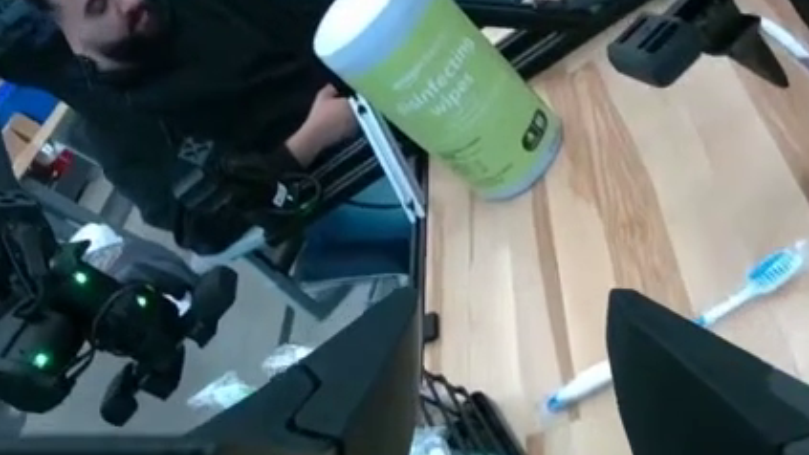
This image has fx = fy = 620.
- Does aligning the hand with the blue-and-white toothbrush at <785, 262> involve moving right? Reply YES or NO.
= YES
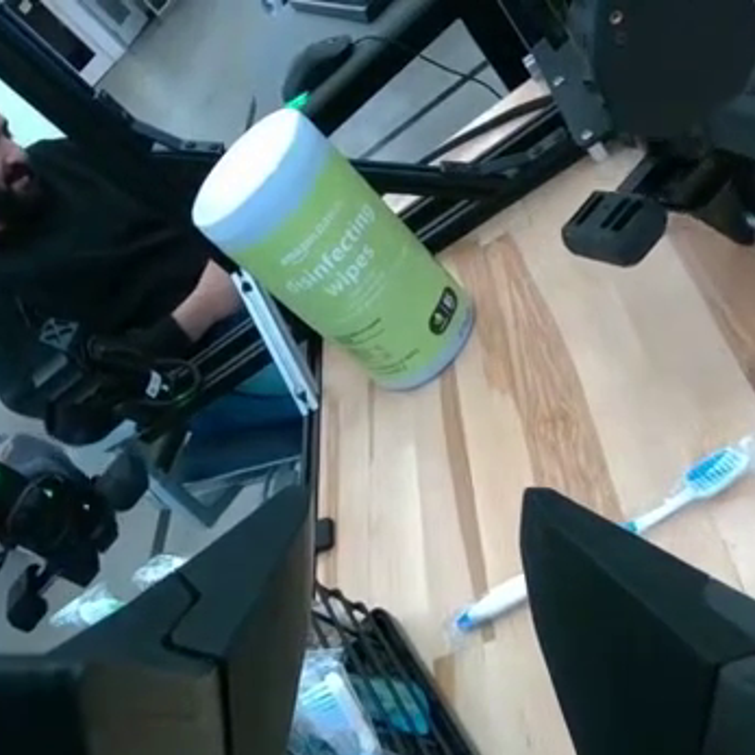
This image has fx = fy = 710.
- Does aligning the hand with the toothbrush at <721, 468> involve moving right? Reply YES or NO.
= YES
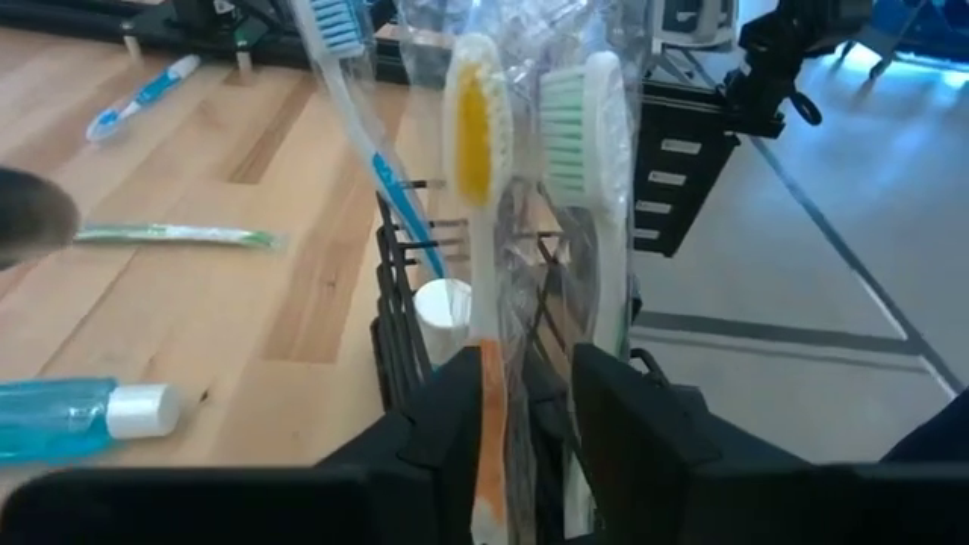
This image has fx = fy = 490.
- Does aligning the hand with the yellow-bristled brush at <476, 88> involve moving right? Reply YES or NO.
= NO
